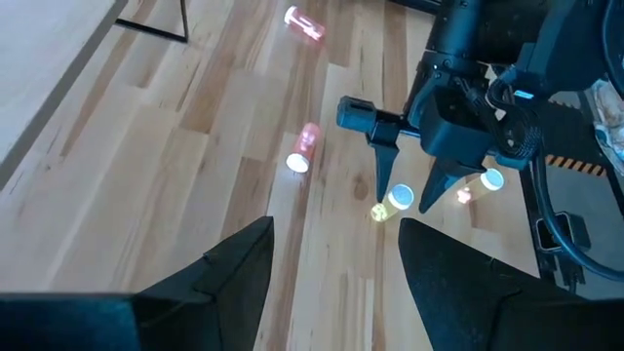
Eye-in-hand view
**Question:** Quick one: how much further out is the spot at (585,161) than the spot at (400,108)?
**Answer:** approx. 130.3 centimeters

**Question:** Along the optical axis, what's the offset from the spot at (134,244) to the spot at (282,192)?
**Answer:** approx. 6.0 centimeters

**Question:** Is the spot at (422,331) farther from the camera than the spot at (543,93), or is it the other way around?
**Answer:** the spot at (422,331)

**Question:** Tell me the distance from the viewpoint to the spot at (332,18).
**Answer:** approx. 52.9 centimeters

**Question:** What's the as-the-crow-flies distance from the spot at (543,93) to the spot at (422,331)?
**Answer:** approx. 25.7 centimeters

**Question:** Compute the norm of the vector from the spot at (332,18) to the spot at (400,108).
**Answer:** approx. 20.0 centimeters

